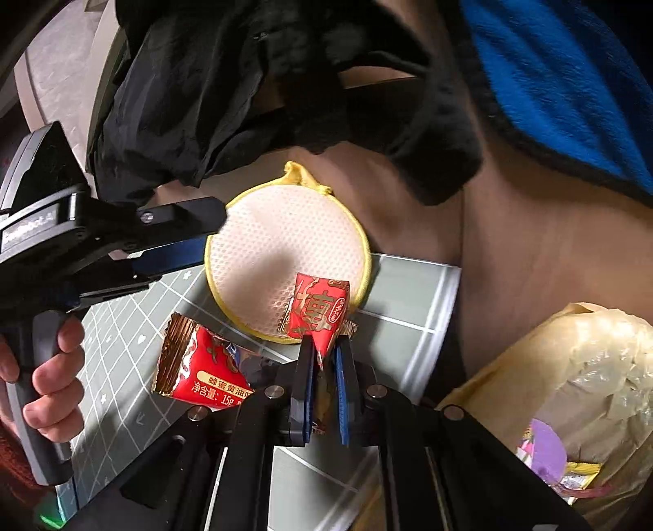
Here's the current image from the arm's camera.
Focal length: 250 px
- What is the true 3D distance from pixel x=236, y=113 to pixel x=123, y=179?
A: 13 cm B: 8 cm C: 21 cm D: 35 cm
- D
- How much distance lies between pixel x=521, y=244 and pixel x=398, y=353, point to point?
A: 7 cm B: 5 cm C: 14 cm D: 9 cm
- D
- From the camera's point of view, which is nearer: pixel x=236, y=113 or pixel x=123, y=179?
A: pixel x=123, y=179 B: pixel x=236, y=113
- B
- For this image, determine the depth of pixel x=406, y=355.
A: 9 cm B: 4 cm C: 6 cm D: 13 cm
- D
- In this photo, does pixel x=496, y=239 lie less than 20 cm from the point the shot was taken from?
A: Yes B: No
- A
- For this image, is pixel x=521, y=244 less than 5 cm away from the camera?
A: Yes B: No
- B
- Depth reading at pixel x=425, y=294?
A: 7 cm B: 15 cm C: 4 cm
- B
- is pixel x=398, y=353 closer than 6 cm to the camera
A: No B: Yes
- A
